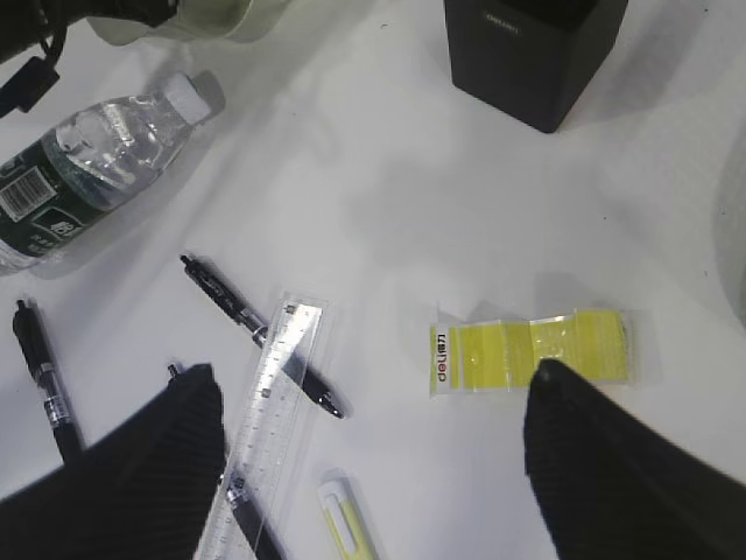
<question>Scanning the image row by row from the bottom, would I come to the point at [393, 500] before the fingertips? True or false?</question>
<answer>True.</answer>
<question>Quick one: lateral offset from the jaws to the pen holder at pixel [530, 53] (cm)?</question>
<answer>About 8.4 cm to the right.</answer>
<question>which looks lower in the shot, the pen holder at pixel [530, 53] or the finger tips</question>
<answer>The finger tips are lower in the shot.</answer>
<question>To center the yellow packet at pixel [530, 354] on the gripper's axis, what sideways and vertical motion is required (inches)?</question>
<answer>It's 3.6 in to the right and 4.2 in down in the gripper's frame.</answer>
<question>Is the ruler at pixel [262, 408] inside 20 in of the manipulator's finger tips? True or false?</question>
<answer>True.</answer>
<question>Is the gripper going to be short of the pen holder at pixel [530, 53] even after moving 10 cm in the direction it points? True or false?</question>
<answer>True.</answer>
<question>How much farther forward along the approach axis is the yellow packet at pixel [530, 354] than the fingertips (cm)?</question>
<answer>16.5 cm.</answer>
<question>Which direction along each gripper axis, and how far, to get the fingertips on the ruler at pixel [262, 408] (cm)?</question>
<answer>Using the gripper's own axes, the move from the fingertips to the ruler at pixel [262, 408] is 6.1 cm to the left, 14.8 cm down and 17.4 cm forward.</answer>
